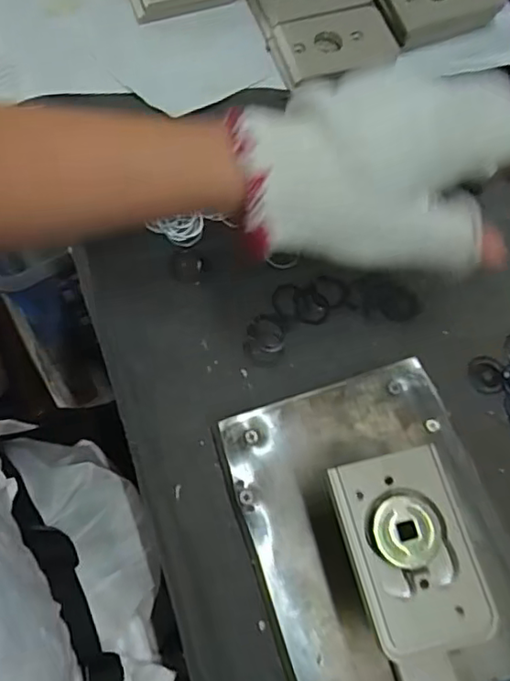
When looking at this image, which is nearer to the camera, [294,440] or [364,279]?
[294,440]

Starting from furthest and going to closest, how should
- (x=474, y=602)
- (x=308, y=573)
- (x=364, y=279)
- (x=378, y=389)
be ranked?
(x=364, y=279) > (x=378, y=389) > (x=308, y=573) > (x=474, y=602)

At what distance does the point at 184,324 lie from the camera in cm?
34.7

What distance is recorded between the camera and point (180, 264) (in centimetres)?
36.2

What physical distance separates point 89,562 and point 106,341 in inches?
5.15

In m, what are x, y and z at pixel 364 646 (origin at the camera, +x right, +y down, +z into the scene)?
(0.050, 0.142, 0.287)

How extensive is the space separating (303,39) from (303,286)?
0.18 m

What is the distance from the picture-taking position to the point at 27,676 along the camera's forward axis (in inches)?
8.74

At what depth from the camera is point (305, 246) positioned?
0.27m

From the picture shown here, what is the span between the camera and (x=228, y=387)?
33.9cm

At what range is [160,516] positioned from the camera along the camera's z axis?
1.038 feet

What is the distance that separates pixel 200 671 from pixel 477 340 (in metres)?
0.23

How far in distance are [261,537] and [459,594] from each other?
90 millimetres

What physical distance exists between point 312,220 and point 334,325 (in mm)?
110

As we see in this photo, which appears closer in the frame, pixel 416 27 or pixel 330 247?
pixel 330 247

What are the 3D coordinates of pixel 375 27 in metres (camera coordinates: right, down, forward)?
(0.083, -0.218, 0.414)

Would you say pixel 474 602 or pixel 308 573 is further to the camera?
pixel 308 573

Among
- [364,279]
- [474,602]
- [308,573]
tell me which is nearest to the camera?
[474,602]

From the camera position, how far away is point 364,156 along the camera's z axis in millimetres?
255

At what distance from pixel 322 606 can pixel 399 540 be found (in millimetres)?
62

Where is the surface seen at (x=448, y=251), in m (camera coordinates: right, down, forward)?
(0.088, -0.041, 0.279)

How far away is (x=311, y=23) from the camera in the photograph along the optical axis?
0.41m

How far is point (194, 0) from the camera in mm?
418
